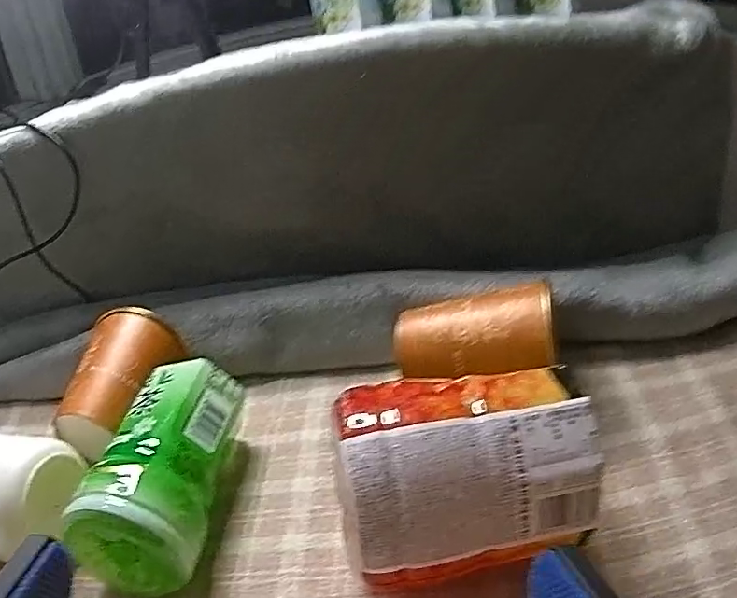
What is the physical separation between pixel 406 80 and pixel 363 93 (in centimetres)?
2.8

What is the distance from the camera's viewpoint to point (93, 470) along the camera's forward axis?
0.749 ft

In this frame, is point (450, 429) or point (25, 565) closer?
point (25, 565)

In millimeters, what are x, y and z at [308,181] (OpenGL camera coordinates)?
(-38, 77, -370)

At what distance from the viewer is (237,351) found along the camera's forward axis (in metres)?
0.365

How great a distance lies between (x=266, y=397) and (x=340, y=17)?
0.346 meters

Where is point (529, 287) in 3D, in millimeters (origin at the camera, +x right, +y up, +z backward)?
(84, 7, -295)

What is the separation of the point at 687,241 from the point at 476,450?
0.291m

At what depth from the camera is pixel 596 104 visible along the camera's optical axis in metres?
0.341

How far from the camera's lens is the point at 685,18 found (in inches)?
12.52

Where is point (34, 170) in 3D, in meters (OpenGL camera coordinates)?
(-0.233, 0.101, -0.356)

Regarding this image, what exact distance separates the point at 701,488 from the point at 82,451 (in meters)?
0.338

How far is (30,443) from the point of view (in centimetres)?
24.7

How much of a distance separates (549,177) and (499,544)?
0.836ft

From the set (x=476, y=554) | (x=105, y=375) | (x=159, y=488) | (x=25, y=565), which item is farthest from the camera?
(x=105, y=375)

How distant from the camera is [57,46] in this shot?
98.7cm

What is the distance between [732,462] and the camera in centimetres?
24.9

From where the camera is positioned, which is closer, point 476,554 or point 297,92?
point 476,554

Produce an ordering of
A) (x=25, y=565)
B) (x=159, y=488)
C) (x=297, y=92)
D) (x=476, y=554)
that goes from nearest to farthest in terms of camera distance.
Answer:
(x=25, y=565) < (x=476, y=554) < (x=159, y=488) < (x=297, y=92)

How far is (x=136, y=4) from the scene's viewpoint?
0.387 meters

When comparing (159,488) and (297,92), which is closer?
(159,488)

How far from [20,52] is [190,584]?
1.134 metres

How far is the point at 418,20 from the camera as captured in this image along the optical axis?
1.574 feet
